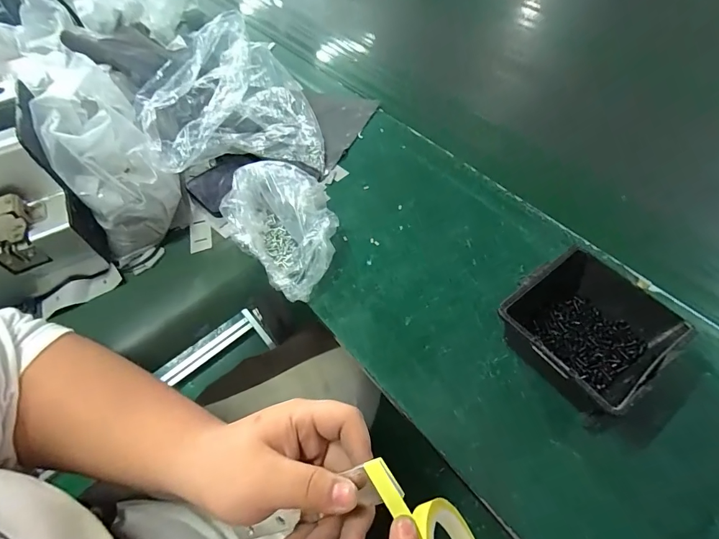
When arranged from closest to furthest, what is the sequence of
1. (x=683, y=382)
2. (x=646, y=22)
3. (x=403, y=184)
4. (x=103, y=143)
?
1. (x=683, y=382)
2. (x=103, y=143)
3. (x=403, y=184)
4. (x=646, y=22)

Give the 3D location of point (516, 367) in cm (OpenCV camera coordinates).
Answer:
(14.8, 9.3, 37.4)

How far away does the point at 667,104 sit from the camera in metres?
0.999

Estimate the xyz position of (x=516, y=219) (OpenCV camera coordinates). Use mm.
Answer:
(189, -60, 474)

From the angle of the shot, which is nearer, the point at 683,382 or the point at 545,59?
the point at 683,382

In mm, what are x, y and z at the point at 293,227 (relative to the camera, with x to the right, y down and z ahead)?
(-81, -51, 480)

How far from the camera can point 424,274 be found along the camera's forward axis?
17.24 inches

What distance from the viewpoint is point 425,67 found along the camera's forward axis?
4.534ft

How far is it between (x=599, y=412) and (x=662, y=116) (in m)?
0.998

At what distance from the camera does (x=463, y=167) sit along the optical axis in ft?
1.714

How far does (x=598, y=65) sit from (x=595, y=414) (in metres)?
1.096

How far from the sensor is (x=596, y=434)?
0.337 meters

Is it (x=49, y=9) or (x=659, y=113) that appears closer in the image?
(x=49, y=9)

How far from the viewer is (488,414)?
35.6cm

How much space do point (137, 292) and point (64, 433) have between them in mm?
190

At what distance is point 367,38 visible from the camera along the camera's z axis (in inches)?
51.67

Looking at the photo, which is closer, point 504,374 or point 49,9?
point 504,374

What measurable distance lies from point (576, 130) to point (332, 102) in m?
0.854

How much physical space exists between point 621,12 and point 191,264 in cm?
117.6

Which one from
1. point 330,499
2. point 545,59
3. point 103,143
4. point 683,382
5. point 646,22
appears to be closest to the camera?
point 330,499

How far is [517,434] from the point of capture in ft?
1.140

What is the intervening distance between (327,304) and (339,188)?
0.576 feet

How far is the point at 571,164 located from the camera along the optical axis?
1.176m
